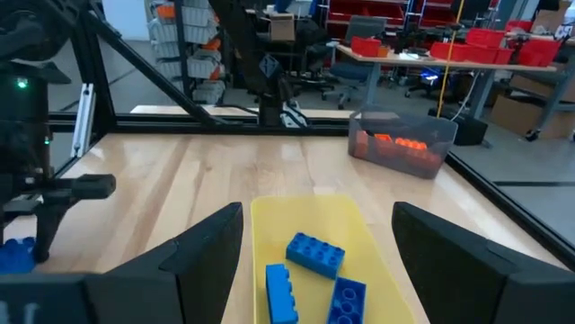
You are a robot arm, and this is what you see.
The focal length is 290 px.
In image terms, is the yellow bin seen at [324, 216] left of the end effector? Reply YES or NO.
NO
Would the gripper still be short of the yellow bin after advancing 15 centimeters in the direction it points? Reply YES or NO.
YES
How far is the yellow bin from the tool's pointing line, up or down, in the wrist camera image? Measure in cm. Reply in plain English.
13.6 centimeters down in the tool frame.
